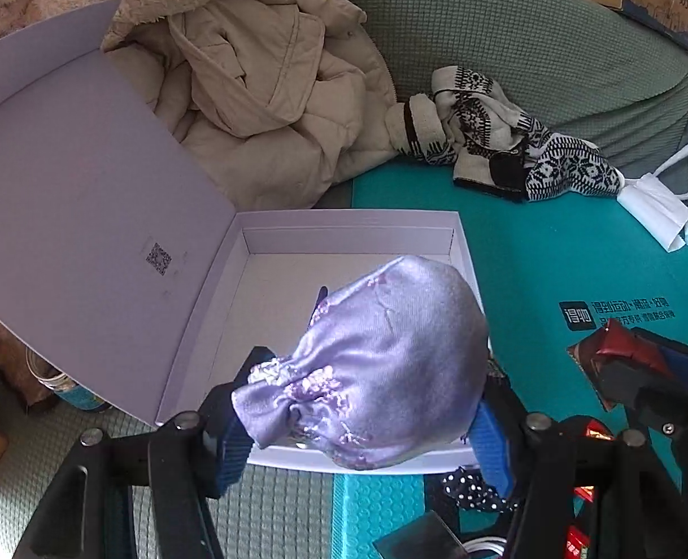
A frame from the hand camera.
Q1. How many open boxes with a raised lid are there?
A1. There is one open box with a raised lid.

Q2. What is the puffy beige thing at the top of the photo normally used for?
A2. Keeping warm when worn

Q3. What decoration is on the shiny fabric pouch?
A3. It has a floral pattern on it.

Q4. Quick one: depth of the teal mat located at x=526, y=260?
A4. around 0.420 metres

